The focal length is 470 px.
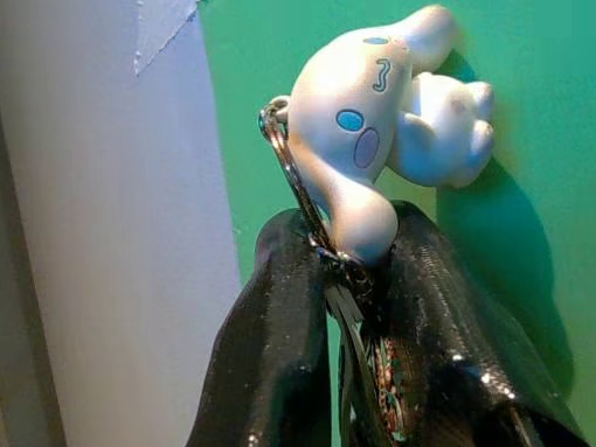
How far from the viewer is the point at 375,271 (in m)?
0.081

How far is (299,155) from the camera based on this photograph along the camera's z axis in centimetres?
8.3

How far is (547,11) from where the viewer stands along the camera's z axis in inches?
3.35

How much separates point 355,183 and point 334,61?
0.89 inches

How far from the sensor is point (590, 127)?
0.272 feet

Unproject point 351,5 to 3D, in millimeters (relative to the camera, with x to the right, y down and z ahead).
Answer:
(14, -56, 118)

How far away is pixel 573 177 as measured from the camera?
0.283ft

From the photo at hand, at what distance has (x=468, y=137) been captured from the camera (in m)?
0.086

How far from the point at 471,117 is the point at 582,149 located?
21 millimetres

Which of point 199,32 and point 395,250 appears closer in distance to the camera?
point 395,250

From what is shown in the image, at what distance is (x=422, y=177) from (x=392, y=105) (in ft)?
0.054

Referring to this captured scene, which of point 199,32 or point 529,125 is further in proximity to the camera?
point 199,32

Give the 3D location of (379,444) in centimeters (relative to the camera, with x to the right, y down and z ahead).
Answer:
(1.3, 3.5, 7.6)

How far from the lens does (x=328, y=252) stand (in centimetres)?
8.0

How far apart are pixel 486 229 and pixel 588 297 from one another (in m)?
0.022

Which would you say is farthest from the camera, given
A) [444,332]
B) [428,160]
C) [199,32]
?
[199,32]

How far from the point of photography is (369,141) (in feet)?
0.264

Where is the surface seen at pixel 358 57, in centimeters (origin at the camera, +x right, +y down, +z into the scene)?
(1.1, -2.9, 8.1)

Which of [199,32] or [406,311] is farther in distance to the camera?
[199,32]

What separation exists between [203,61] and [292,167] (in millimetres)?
122

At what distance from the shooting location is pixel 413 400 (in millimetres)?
67

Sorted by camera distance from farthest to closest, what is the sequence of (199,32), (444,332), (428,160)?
(199,32)
(428,160)
(444,332)
